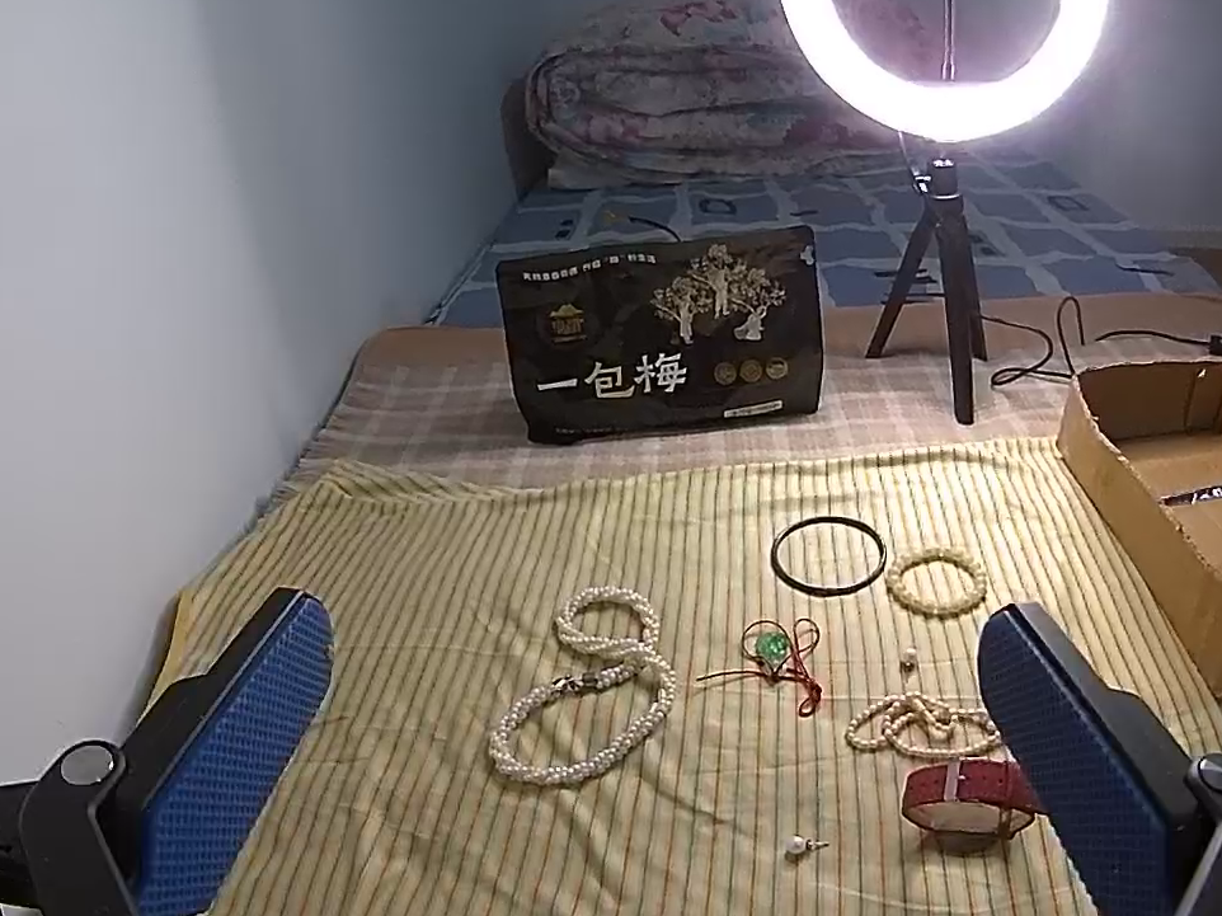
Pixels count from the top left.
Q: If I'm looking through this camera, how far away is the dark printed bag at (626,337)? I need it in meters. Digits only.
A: 0.584
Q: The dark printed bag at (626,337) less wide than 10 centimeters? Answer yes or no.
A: no
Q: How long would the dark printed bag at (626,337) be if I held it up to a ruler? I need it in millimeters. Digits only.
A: 236
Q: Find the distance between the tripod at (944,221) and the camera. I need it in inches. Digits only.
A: 22.7
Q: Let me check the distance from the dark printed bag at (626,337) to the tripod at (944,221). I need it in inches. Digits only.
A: 10.4
